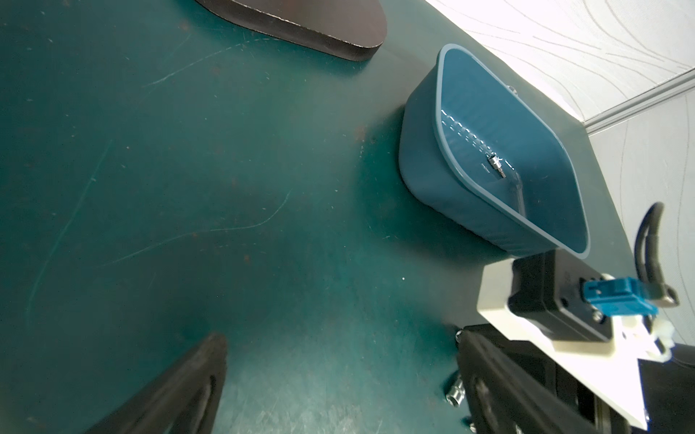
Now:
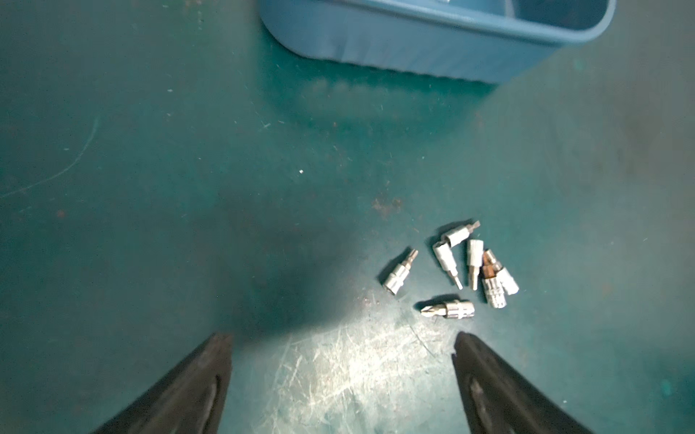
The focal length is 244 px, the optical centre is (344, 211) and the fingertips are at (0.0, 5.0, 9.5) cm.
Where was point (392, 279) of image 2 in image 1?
[456, 391]
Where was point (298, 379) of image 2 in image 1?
out of view
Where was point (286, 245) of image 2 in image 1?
[387, 336]
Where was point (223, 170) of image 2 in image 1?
[357, 260]
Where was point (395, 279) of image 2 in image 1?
[458, 391]
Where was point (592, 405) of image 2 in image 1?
out of view
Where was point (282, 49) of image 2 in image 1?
[404, 188]
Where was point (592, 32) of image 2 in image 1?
[581, 255]
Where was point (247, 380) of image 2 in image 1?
out of view
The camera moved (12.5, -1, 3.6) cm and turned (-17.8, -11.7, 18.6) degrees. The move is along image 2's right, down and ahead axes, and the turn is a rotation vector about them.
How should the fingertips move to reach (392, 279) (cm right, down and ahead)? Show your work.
Same point in image 1: (456, 391)
Lens distortion: small
With the camera's turn undone = (456, 391) rotated by (17.8, 11.7, -18.6) degrees = (542, 260)
Disparity in x = 542 - 392 = 150 px
Pixels from centre = 542 - 344 = 198 px
Depth = (focal length * move right - pixels from centre * move ahead) / disparity = (244 * 12.5 - 198 * 3.6) / 150 = (3050 - 712.8) / 150 = 2337.2 / 150 = 15.6 cm
Right of the camera: about 3.1 cm
Down from the camera: about 4.1 cm
From the fingertips = (right, down, depth) - fingertips = (3.1, 4.1, 15.6) - (0.0, 5.0, 9.5) = (3.1, -0.9, 6.1) cm
Would closing now pinch that exact spot? no
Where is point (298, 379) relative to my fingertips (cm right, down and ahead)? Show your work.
Same point in image 1: out of view, so can't triangulate
Depth: about 14.4 cm
Right of the camera: about -2.7 cm
Down from the camera: about 9.3 cm
From the fingertips = (right, down, depth) - fingertips = (-2.7, 9.3, 14.4) - (0.0, 5.0, 9.5) = (-2.7, 4.3, 4.9) cm
Would closing now pinch that exact spot? no
